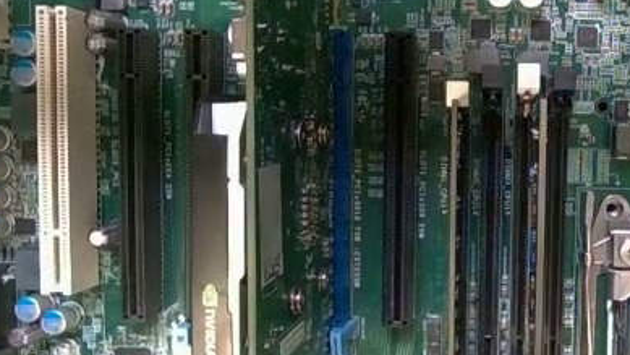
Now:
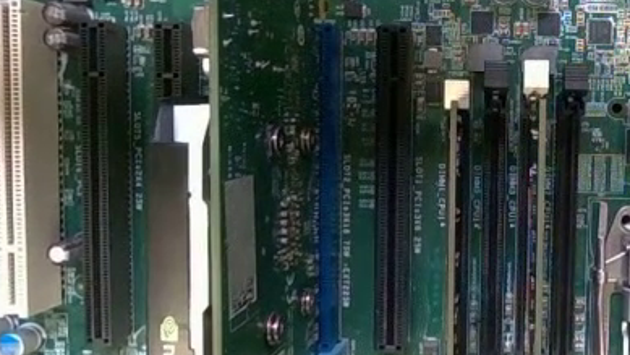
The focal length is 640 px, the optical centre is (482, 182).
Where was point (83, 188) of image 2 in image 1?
[119, 179]
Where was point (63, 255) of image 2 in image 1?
[102, 239]
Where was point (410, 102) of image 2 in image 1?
[415, 101]
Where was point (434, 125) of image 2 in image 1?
[437, 122]
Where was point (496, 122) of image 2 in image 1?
[493, 119]
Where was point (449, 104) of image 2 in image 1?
[450, 103]
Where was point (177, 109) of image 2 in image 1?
[215, 106]
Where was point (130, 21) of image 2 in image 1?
[161, 28]
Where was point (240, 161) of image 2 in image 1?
[270, 151]
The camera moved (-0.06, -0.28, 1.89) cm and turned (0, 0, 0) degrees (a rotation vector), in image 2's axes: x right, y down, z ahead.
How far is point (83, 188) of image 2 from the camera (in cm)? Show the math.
In image 1: (119, 179)
Lens distortion: small
Corrected for the turn = (119, 179) rotated by (0, 0, 0) degrees = (119, 179)
Disparity in x = 119 - 83 = 36 px
Pixels from centre = 119 - 482 = -363 px
Depth = (focal length · move right - pixels from centre · move ahead) / disparity = (640 · (-0.06) - (-363) · 1.89) / 36 = (-38.4 - (-686.07)) / 36 = 647.67 / 36 = 18.0 cm
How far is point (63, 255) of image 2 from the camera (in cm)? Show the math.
In image 1: (102, 239)
Lens distortion: small
Corrected for the turn = (102, 239) rotated by (0, 0, 0) degrees = (102, 239)
Disparity in x = 102 - 63 = 39 px
Pixels from centre = 102 - 482 = -380 px
Depth = (focal length · move right - pixels from centre · move ahead) / disparity = (640 · (-0.06) - (-380) · 1.89) / 39 = (-38.4 - (-718.2)) / 39 = 679.8 / 39 = 17.4 cm
